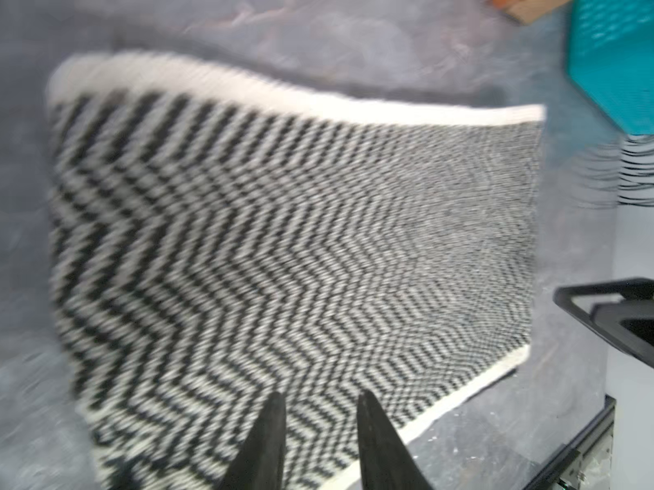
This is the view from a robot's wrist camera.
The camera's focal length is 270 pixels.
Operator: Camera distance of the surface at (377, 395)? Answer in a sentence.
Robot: The camera is separated from the surface at (377, 395) by 8 inches.
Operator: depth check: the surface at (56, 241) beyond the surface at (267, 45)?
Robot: Nope.
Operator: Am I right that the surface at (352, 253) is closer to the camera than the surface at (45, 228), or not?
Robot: Nope.
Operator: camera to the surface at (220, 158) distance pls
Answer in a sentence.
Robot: The camera sees the surface at (220, 158) at a depth of 5 inches.
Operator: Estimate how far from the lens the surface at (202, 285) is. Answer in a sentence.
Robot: Relative to the camera, the surface at (202, 285) sits at a depth of 5 inches.
